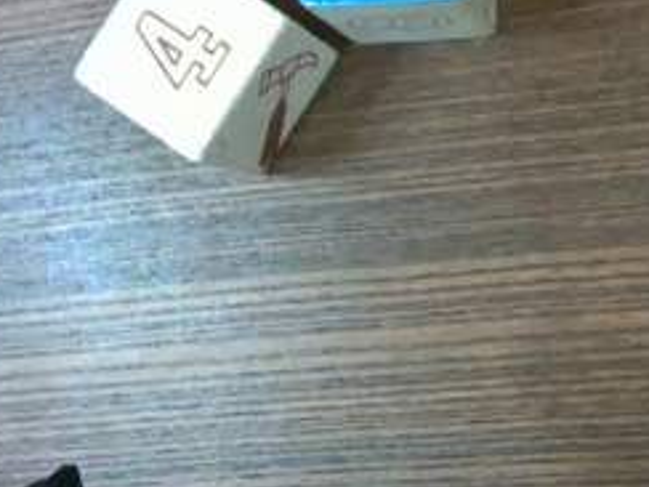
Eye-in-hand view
Query: What's the distance from my viewpoint to point x=216, y=147? Report lengths in centimeters.
Result: About 16.1 cm
Query: I'm checking: point x=208, y=243 further than 10 cm from the camera? Write 1 for yes and 0 for no.
Result: 1
Query: the camera and point x=570, y=424 more than 40 cm apart? Write 1 for yes and 0 for no.
Result: 0
Query: Quick one: depth of point x=498, y=352? Report lengths in centimeters.
Result: About 16.9 cm
